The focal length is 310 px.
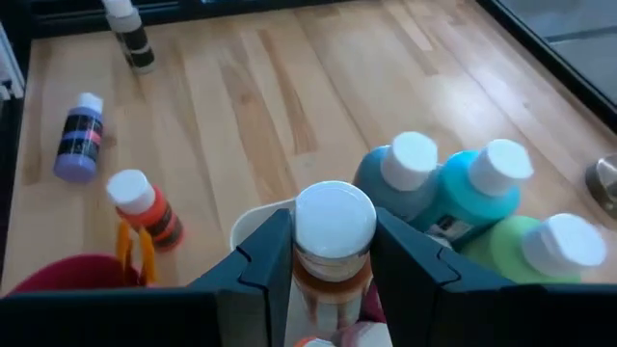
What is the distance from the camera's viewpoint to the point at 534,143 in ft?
1.340

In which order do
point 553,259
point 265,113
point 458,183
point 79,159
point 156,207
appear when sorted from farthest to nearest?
1. point 265,113
2. point 79,159
3. point 156,207
4. point 458,183
5. point 553,259

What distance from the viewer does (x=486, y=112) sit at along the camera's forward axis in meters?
0.431

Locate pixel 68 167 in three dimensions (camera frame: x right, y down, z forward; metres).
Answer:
(-0.228, -0.003, 0.299)

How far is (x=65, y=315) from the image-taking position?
0.111ft

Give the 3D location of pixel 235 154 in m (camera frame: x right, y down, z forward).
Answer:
(-0.081, -0.018, 0.357)

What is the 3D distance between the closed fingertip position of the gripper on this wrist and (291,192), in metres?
0.231

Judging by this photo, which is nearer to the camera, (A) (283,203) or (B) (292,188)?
(A) (283,203)

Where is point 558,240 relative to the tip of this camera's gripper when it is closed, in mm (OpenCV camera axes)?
(111, 15, 42)

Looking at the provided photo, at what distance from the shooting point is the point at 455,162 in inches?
7.97

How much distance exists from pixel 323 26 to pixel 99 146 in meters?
0.361

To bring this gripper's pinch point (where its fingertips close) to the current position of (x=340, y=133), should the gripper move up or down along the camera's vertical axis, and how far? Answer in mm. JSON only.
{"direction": "up", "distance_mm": 64}

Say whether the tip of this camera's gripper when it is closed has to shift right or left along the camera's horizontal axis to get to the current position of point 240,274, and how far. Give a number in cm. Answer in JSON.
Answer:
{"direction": "left", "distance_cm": 2.4}

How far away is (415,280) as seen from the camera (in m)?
0.070

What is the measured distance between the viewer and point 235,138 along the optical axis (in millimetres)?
369

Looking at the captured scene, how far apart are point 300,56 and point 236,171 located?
0.211 m

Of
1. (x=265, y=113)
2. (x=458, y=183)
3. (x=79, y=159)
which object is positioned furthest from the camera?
(x=265, y=113)

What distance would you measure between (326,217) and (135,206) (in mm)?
179

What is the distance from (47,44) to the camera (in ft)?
1.386

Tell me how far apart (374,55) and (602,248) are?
38.8 cm

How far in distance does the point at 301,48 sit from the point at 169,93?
19.8cm

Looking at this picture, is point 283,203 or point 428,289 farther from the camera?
point 283,203

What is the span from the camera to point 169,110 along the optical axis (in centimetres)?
38.2

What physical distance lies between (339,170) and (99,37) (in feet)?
1.273

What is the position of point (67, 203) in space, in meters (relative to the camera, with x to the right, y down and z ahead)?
(-0.237, 0.033, 0.308)

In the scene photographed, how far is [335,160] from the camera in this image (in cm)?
36.6
